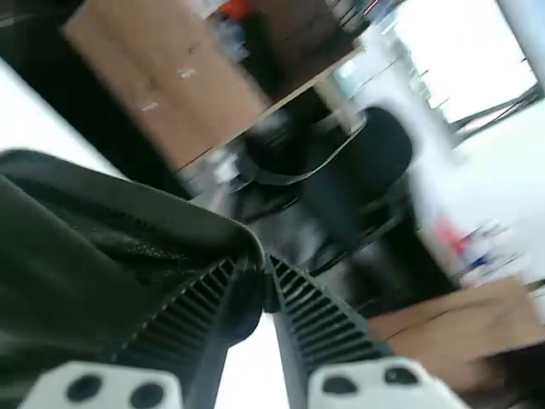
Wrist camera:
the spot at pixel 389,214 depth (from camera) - 186 cm
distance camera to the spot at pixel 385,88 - 207 cm
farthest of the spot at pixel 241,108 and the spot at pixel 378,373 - the spot at pixel 241,108
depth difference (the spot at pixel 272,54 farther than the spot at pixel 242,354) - 105 cm
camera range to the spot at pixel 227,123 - 134 cm
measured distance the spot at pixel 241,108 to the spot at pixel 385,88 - 109 cm
